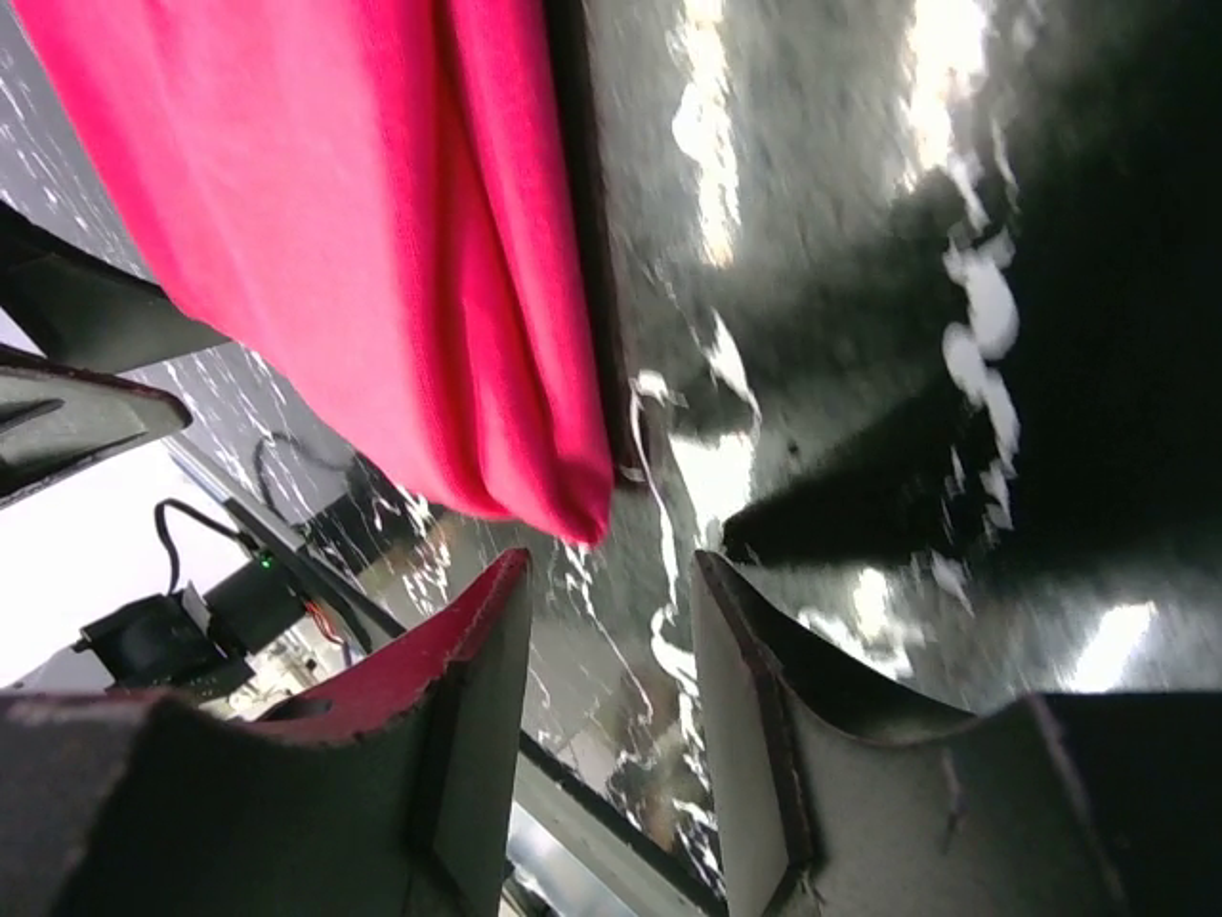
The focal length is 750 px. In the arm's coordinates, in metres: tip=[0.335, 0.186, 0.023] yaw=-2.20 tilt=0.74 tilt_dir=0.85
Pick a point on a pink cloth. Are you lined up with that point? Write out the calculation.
Pink cloth: pixel (333, 172)
Going straight down, the gripper lands at: (661, 517)
Offset right in the image ≈ -0.052 m
Offset up in the image ≈ 0.067 m
Image right, in the arm's axes = (cos(yaw), sin(yaw)) = (cos(-2.20), sin(-2.20)) = (-0.589, -0.808)
Image up, in the arm's axes = (-sin(yaw), cos(yaw)) = (0.808, -0.589)
Move = offset right * image right + offset up * image up = -0.052 * (-0.589, -0.808) + 0.067 * (0.808, -0.589) = (0.085, 0.003) m
Target = tip + move = (0.335, 0.186) + (0.085, 0.003) = (0.420, 0.189) m
Length of the move = sqrt(0.085^2 + 0.003^2) = 0.085 m
Lined up (within 0.02 m)? 0.085 >= 0.02, so no
